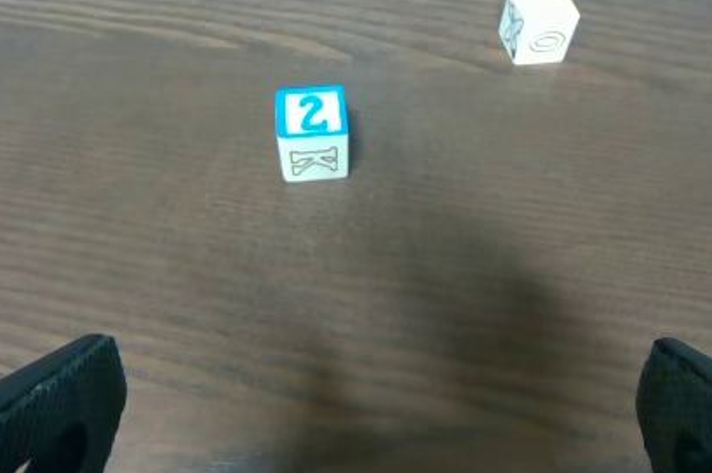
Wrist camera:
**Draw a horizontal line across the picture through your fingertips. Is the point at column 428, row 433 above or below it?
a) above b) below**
b

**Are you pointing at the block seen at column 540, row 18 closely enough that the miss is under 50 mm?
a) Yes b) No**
b

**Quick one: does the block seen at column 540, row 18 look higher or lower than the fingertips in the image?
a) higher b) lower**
a

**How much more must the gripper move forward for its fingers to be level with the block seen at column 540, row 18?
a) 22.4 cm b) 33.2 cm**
a

